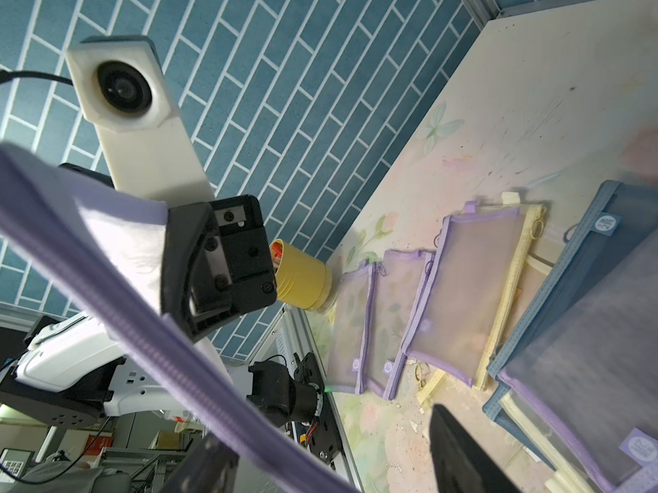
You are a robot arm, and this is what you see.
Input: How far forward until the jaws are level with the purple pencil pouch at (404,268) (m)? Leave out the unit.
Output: 0.368
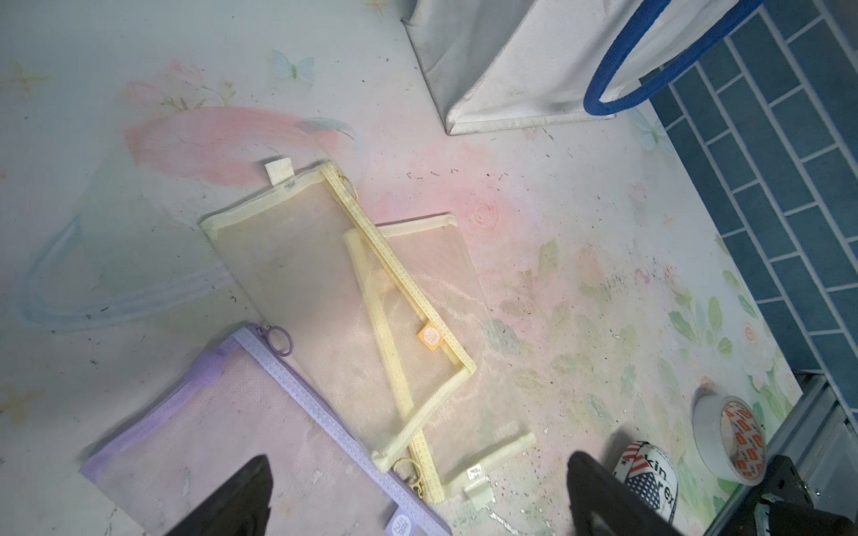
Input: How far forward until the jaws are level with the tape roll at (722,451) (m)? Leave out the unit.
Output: 0.164
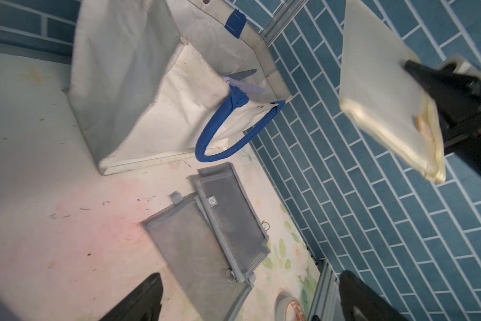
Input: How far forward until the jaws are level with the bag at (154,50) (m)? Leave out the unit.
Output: 0.171
